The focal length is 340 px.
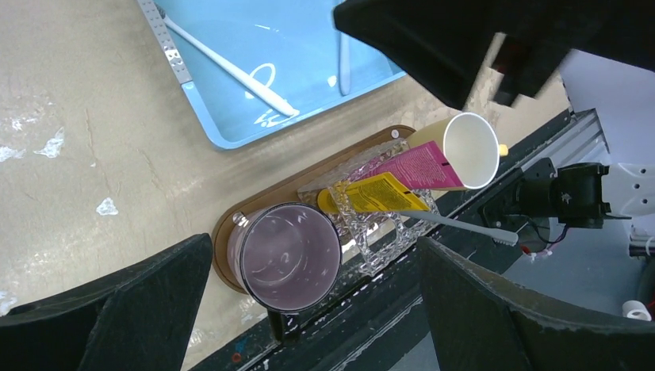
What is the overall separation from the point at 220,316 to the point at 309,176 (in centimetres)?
17.8

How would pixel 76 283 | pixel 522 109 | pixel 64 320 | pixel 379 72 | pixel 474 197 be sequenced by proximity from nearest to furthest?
pixel 64 320 < pixel 76 283 < pixel 379 72 < pixel 474 197 < pixel 522 109

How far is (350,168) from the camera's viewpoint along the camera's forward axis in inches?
12.83

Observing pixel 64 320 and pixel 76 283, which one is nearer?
pixel 64 320

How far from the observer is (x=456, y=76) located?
15.0 cm

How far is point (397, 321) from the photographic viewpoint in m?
0.446

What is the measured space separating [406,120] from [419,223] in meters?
0.188

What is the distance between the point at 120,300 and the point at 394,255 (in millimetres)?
283

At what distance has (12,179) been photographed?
295 millimetres

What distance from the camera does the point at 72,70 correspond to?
0.319 m

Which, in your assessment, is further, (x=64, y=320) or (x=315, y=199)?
(x=315, y=199)

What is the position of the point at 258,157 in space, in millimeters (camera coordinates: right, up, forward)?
(-78, 32, 389)

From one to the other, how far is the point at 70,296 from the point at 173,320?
0.117 feet

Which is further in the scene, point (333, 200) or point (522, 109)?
point (522, 109)

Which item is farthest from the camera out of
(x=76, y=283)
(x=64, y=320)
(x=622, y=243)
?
(x=622, y=243)

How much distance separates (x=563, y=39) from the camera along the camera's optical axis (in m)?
0.108

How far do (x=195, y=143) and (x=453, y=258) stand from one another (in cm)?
31.6

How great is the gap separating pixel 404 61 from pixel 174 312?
14.1 cm

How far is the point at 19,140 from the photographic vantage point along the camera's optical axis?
11.75 inches

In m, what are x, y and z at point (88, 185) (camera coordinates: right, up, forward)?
(-0.223, 0.000, 0.318)

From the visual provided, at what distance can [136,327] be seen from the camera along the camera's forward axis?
9.0 centimetres

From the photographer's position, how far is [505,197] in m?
0.548

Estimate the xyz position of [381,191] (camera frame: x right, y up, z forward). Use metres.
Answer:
(0.042, -0.005, 0.271)
